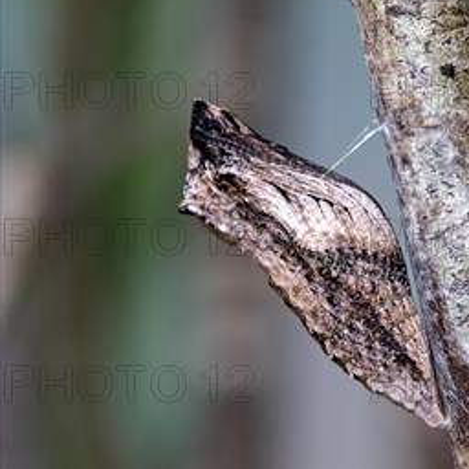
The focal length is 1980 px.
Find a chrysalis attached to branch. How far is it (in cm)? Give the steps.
Location: (316, 251)
Opposite edges: (195, 105), (440, 424)
Span in pixels = sqrt((440 - 195)^2 + (424 - 105)^2) = 402 px
Actual span ≈ 3.0 cm
Distance = focal length * actual span / span in pixels = 1980 * 3.0 / 402 = 14.8 cm
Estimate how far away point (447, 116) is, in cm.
14.3
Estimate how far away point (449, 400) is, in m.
0.146
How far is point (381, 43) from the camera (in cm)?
14.4
